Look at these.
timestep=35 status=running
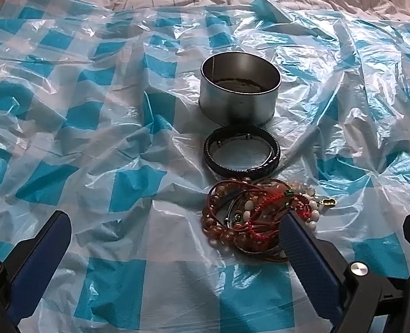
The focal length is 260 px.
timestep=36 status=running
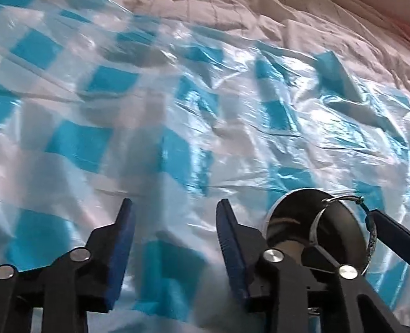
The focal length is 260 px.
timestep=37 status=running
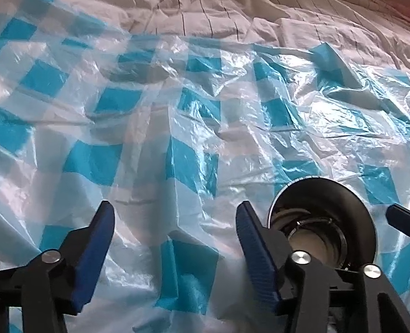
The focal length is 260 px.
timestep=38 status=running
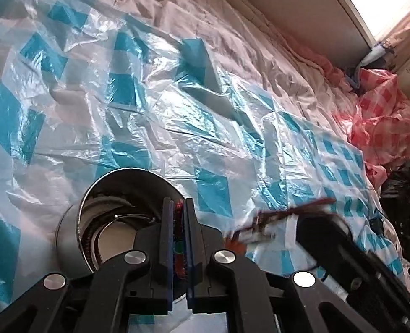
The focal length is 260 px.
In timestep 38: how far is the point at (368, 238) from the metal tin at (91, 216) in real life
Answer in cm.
approximately 65.7 cm

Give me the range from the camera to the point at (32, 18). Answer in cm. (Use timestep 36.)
approximately 25.0 cm

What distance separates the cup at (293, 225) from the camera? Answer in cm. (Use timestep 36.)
approximately 20.1 cm

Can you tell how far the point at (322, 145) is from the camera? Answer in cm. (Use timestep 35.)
approximately 26.6 cm

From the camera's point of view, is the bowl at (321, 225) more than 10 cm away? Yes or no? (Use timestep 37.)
yes

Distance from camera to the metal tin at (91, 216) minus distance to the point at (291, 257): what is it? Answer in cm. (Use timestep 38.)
approximately -15.2 cm

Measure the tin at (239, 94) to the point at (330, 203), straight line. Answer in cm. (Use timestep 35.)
approximately 14.2 cm

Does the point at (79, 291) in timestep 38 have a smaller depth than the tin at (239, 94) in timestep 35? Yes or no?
yes

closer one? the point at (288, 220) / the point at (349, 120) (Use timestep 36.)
the point at (288, 220)

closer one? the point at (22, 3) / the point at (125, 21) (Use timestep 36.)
the point at (22, 3)

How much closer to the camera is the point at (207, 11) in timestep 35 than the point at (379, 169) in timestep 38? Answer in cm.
37.3 cm

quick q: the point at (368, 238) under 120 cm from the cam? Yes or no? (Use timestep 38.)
yes

